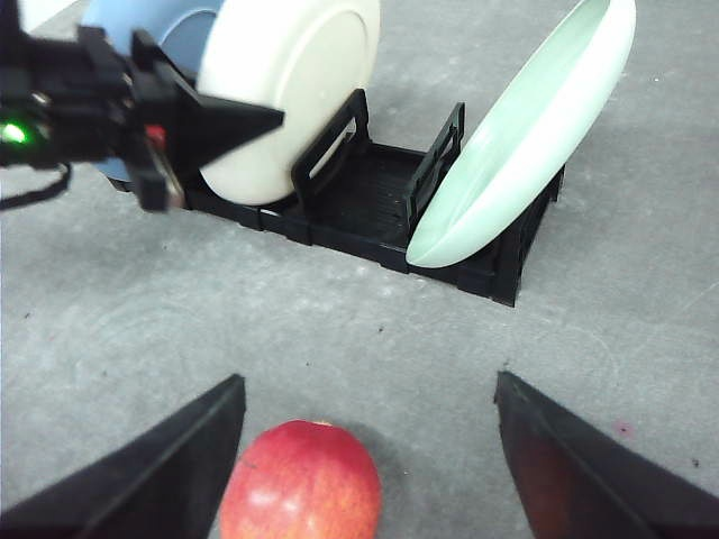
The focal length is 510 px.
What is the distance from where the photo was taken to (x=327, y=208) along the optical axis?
0.434 meters

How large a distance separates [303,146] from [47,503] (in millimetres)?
319

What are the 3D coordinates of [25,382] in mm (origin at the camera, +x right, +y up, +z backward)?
(-257, -85, -381)

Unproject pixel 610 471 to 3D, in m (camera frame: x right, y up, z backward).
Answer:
(0.038, -0.032, -0.080)

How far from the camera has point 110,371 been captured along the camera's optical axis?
1.227ft

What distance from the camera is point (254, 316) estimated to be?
38.4cm

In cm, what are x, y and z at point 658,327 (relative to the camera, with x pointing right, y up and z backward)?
(18.4, -3.8, -32.5)

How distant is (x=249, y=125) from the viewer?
0.306 meters

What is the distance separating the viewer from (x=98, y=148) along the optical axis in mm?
279

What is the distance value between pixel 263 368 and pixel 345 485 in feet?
0.454

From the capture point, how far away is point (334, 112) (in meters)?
0.394

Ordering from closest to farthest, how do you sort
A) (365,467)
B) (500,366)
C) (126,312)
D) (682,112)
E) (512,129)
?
(365,467) < (500,366) < (512,129) < (126,312) < (682,112)

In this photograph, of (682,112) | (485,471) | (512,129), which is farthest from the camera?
(682,112)

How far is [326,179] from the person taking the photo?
0.422 metres

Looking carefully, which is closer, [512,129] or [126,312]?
[512,129]

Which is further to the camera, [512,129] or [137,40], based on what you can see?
[512,129]

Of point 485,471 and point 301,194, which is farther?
point 301,194

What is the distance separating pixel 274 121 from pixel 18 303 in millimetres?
292

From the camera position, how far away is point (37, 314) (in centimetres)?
42.1

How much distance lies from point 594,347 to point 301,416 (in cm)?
19.2

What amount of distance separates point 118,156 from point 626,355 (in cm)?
32.3

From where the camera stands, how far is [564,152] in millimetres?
239

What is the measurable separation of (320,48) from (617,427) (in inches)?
11.35
